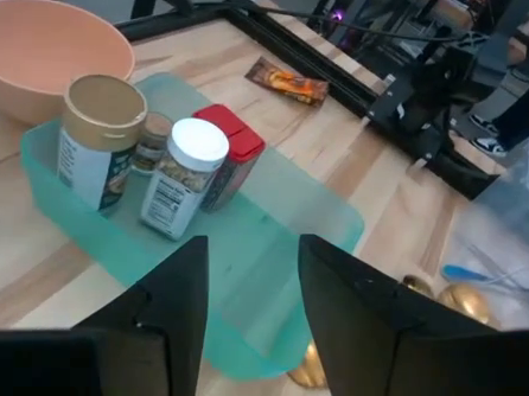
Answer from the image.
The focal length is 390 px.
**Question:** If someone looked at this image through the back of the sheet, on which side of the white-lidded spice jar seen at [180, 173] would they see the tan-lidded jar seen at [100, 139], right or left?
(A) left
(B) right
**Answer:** (B)

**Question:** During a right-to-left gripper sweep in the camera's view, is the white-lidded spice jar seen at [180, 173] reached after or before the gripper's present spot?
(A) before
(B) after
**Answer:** (B)

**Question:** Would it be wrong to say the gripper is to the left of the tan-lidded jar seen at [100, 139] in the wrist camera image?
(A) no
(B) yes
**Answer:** (B)

